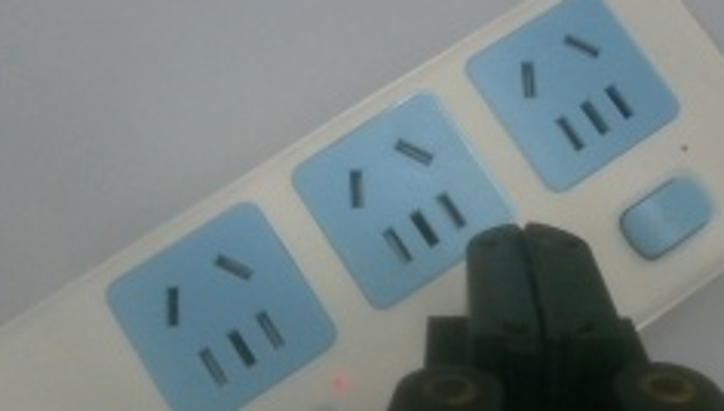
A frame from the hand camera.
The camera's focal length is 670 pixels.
The surface at 308,253 is how far from the camera? 13.4 cm
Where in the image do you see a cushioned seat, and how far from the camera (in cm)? no cushioned seat visible
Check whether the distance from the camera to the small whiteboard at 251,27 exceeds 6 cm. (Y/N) small whiteboard not found
Does the photo show a power strip? (Y/N) Y
